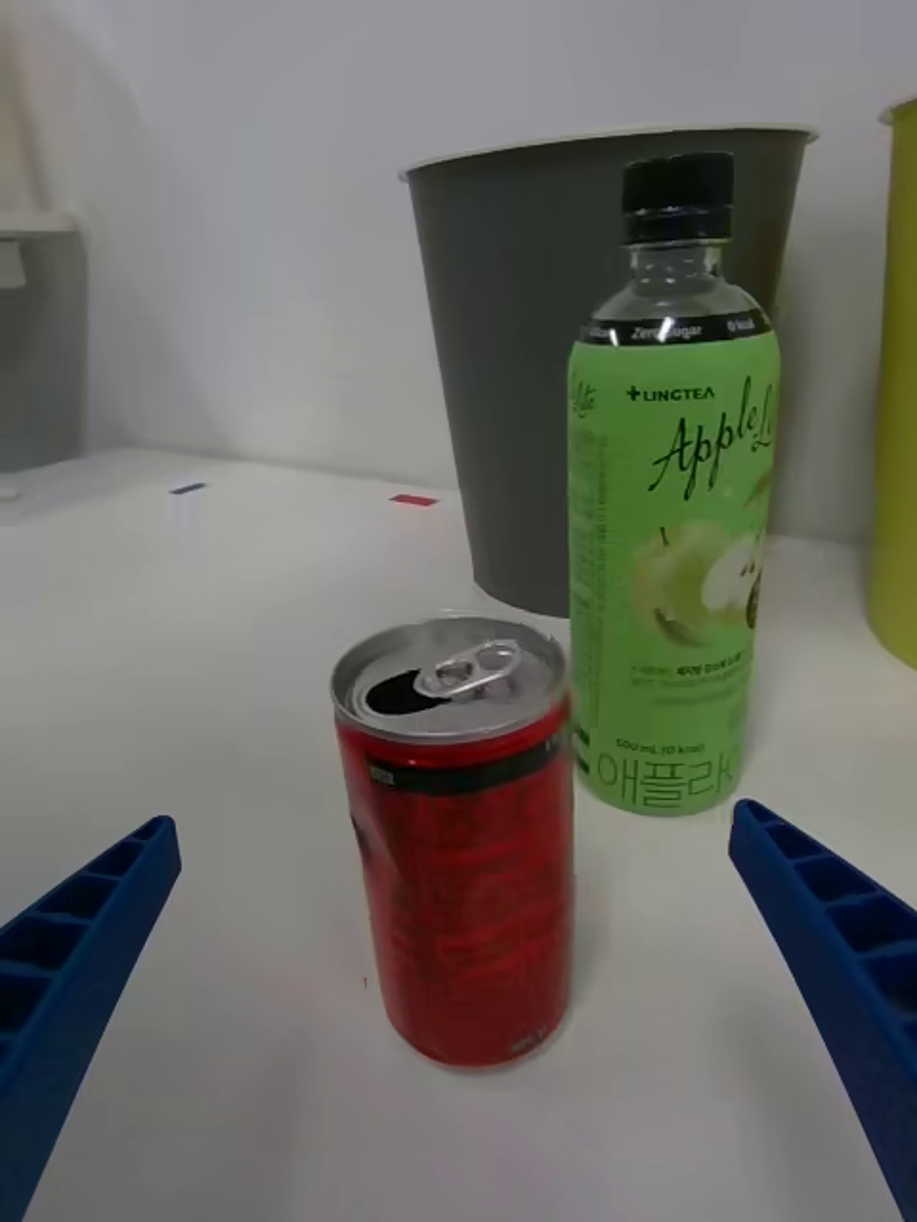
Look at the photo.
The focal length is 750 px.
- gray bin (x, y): [554, 346]
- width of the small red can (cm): 4.9
